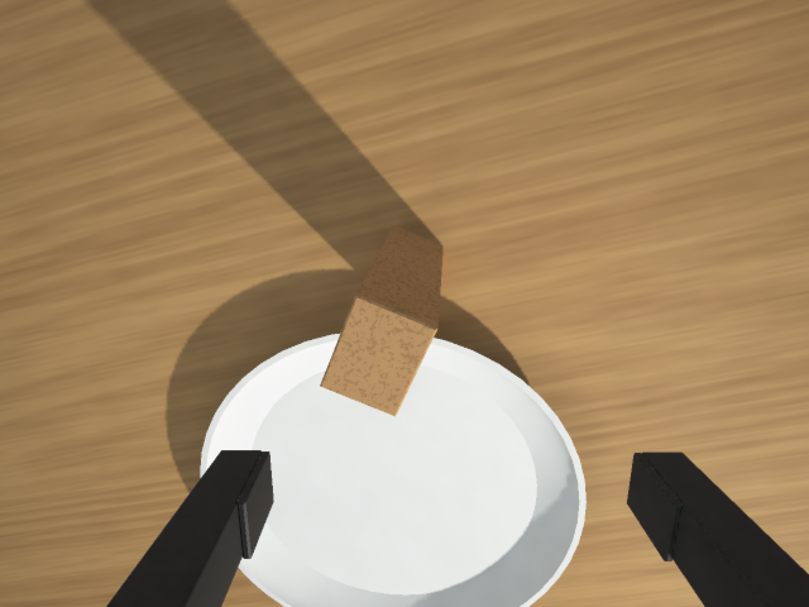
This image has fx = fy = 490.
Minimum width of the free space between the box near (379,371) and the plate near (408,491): 10 millimetres
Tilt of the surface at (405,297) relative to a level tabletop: 90°
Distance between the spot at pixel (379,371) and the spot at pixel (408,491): 205 millimetres
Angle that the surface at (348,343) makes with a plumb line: 90°
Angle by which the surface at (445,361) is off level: 31°
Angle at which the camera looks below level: 69°
